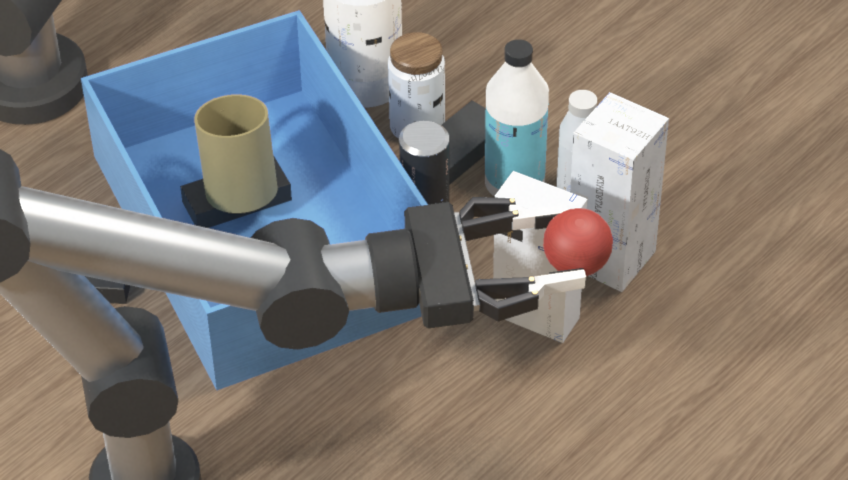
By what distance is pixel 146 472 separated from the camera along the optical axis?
205.3 cm

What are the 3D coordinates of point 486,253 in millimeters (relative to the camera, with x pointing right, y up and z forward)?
(68, -15, 2342)

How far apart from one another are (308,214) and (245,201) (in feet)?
0.293

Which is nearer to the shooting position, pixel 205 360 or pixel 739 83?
pixel 205 360

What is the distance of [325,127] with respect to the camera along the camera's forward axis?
2.474 metres

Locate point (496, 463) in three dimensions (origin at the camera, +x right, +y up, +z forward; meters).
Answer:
(0.072, -0.223, 2.148)

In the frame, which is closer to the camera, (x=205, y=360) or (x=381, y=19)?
(x=205, y=360)

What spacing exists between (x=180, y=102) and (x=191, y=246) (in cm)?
58.3

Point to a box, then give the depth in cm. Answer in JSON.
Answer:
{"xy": [622, 181], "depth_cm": 218.6}

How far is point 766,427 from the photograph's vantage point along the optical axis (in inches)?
85.63

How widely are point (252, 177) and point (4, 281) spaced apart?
520 mm

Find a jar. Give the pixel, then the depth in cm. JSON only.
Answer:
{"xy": [416, 81], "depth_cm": 238.1}

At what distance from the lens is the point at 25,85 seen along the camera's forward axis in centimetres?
247.6

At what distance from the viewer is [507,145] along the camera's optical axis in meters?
2.332

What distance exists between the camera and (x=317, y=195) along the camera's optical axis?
7.876 ft

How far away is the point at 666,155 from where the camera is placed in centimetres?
244.2

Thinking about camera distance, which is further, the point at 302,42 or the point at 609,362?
the point at 302,42

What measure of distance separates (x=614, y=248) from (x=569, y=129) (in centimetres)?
14.4

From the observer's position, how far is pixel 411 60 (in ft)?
7.790
